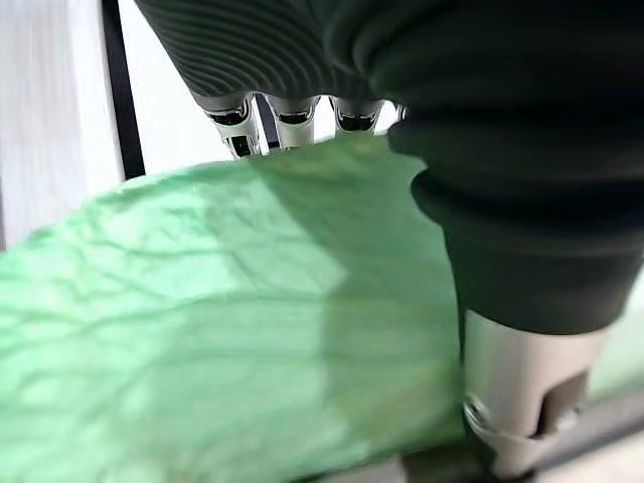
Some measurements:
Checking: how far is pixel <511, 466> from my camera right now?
3.2 inches
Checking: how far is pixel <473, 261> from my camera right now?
2.5 inches
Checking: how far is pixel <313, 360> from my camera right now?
3.9 inches
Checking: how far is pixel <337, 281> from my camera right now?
4.2 inches
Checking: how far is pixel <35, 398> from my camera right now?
4.3 inches
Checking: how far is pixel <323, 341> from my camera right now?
4.0 inches
